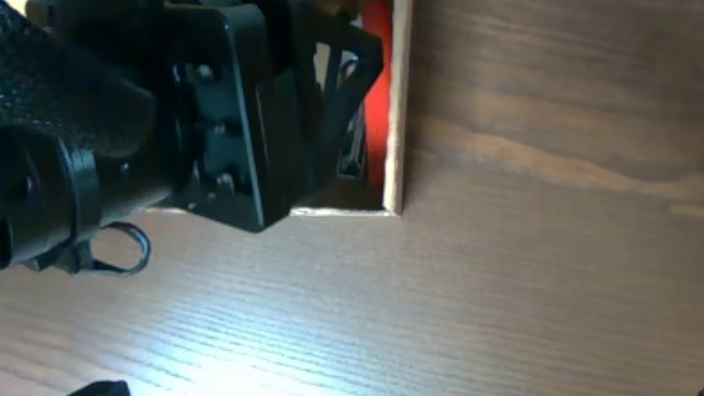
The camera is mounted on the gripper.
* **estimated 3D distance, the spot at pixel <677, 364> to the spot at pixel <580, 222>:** 10 cm
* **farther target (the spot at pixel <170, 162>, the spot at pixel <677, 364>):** the spot at pixel <677, 364>
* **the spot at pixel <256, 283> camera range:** 34 cm
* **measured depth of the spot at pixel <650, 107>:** 32 cm
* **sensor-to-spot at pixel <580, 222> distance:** 33 cm
